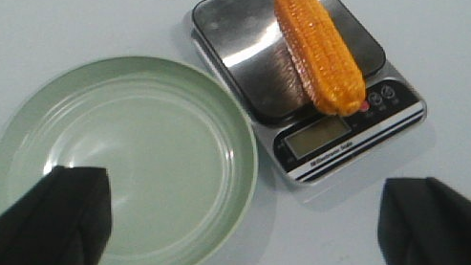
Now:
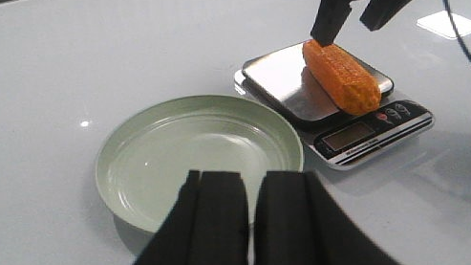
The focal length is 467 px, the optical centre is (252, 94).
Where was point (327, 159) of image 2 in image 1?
[286, 172]
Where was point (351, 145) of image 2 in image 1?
[318, 151]
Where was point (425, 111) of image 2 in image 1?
[418, 99]
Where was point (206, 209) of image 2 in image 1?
on the gripper
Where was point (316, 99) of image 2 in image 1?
[284, 82]
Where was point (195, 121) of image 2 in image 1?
[128, 90]
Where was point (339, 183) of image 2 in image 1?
[298, 194]
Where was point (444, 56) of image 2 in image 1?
out of view
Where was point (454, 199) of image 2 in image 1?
hidden
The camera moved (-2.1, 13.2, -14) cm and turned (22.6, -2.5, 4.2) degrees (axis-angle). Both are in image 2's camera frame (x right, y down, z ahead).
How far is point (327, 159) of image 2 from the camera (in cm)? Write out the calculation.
Same point in image 1: (286, 172)
Lens distortion: small
Without the rotation = (286, 172) rotated by (-22.6, 2.5, -4.2) degrees = (328, 383)
Shift in y = 383 - 159 = 224 px
Pixels from centre = 383 - 94 = 289 px
Depth = (focal length * move down - pixels from centre * move ahead) / shift = (467 * 13.2 - 289 * (-14)) / 224 = (6164.4 - (-4046)) / 224 = 10210.4 / 224 = 45.6 cm
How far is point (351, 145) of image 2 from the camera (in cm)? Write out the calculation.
Same point in image 1: (318, 151)
Lens distortion: small
Without the rotation = (318, 151) rotated by (-22.6, 2.5, -4.2) degrees = (362, 353)
Shift in y = 353 - 145 = 208 px
Pixels from centre = 353 - 94 = 259 px
Depth = (focal length * move down - pixels from centre * move ahead) / shift = (467 * 13.2 - 259 * (-14)) / 208 = (6164.4 - (-3626)) / 208 = 9790.4 / 208 = 47.1 cm
